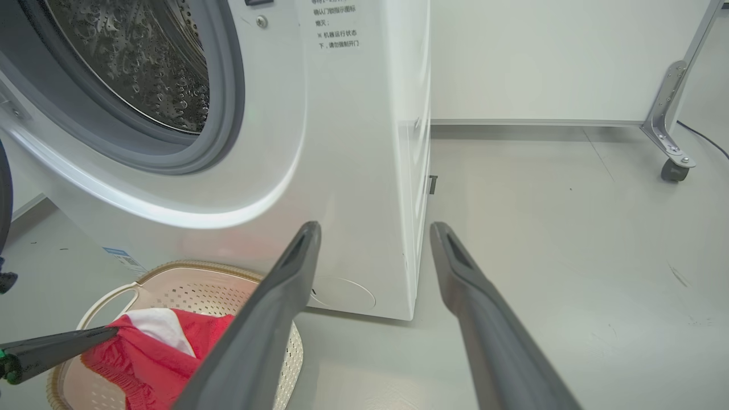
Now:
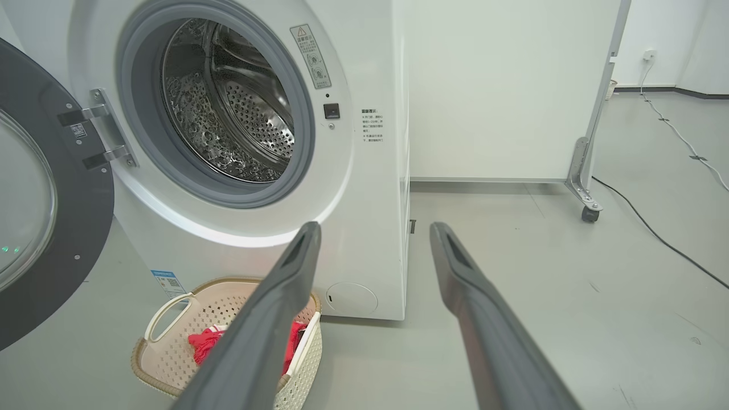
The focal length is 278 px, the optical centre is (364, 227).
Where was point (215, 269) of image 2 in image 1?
[166, 250]
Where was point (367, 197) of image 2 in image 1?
[343, 155]
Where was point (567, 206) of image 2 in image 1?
[641, 158]
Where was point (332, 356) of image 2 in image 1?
[317, 362]
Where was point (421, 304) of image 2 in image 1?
[436, 294]
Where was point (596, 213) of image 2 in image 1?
[684, 170]
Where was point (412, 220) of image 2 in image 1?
[432, 176]
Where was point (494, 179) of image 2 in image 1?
[544, 120]
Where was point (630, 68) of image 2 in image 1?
out of view
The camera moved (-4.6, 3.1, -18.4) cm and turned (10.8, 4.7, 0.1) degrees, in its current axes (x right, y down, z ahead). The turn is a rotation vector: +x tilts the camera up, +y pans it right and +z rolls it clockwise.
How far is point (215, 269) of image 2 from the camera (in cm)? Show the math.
Same point in image 1: (166, 250)
Lens distortion: small
Corrected for the turn = (166, 250) rotated by (-10.8, -4.7, -0.1) degrees = (121, 308)
Parallax in x = 121 - 215 = -94 px
Pixels from centre = 121 - 364 = -243 px
Depth = (focal length · move right - pixels from centre · move ahead) / parallax = (278 · (-4.6) - (-243) · (-18.4)) / (-94) = (-1278.8 - 4471.2) / (-94) = -5750 / (-94) = 61.2 cm
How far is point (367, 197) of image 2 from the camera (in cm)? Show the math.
Same point in image 1: (343, 155)
Lens distortion: small
Corrected for the turn = (343, 155) rotated by (-10.8, -4.7, -0.1) degrees = (321, 209)
Parallax in x = 321 - 367 = -46 px
Pixels from centre = 321 - 364 = -43 px
Depth = (focal length · move right - pixels from centre · move ahead) / parallax = (278 · (-4.6) - (-43) · (-18.4)) / (-46) = (-1278.8 - 791.2) / (-46) = -2070 / (-46) = 45.0 cm
